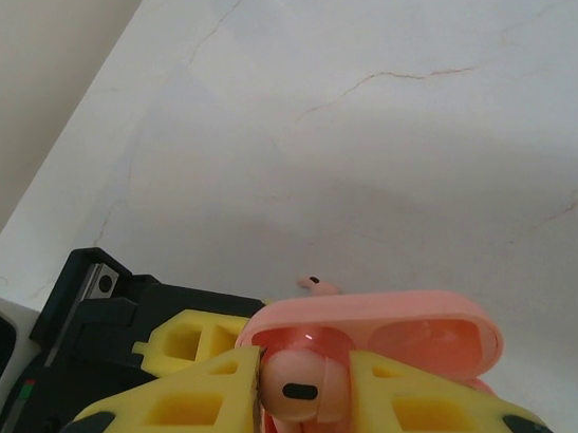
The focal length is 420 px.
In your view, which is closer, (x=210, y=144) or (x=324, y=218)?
(x=324, y=218)

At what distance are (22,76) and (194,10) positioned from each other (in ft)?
0.847

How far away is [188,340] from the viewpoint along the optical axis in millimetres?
123

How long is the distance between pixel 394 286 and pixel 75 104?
56.2cm

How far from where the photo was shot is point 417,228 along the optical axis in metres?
0.236

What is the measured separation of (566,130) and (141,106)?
397 millimetres

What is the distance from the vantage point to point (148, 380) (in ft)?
0.391

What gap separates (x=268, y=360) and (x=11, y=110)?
60.9 cm

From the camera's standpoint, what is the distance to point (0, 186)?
566 millimetres

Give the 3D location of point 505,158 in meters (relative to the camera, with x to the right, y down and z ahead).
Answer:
(0.119, -0.032, 0.224)

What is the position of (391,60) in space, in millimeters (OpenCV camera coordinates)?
(73, -111, 293)

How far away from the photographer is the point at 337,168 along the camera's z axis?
282 mm

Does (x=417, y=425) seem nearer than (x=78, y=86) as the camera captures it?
Yes

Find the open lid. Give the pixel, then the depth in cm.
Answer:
[420,332], 9.2 cm

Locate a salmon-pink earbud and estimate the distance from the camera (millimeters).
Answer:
(298, 386), 85 millimeters

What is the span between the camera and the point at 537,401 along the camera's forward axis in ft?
0.578

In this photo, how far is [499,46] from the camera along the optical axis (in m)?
0.252

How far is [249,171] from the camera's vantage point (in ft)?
1.068

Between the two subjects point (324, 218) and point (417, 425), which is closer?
point (417, 425)
